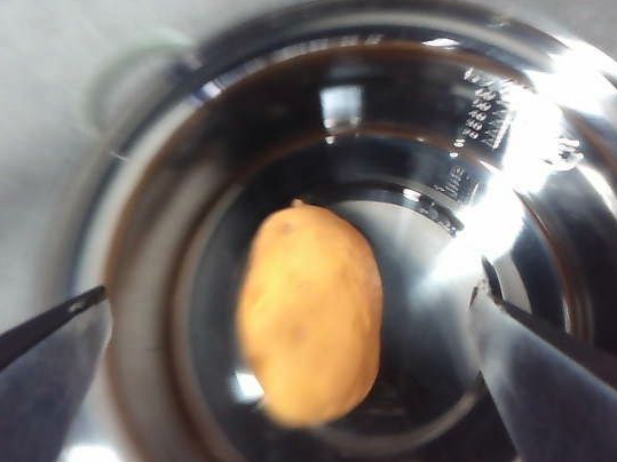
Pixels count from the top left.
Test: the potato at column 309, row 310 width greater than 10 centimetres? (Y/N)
N.
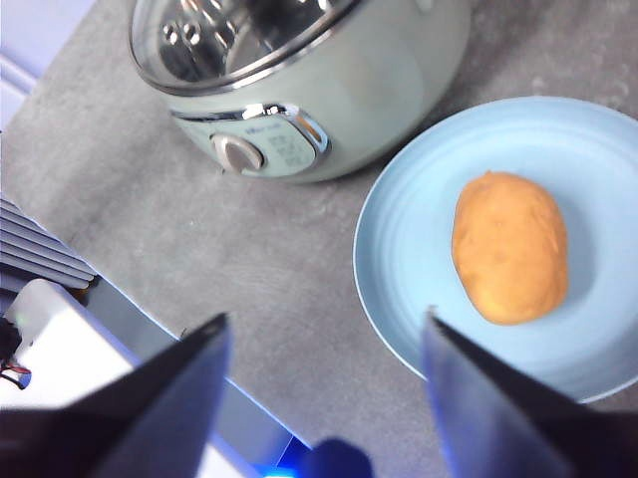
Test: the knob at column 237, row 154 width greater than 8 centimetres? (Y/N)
N.
